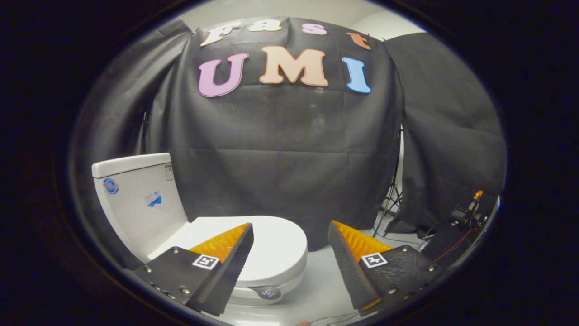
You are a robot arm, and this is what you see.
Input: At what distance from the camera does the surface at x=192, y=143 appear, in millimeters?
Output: Approximately 650 millimeters
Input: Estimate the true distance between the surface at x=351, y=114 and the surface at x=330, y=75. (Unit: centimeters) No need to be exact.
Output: Approximately 29 centimeters
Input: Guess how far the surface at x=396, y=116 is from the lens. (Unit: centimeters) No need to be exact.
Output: Approximately 75 centimeters
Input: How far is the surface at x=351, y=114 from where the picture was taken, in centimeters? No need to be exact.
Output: Approximately 71 centimeters
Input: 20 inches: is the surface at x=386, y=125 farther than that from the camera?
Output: Yes
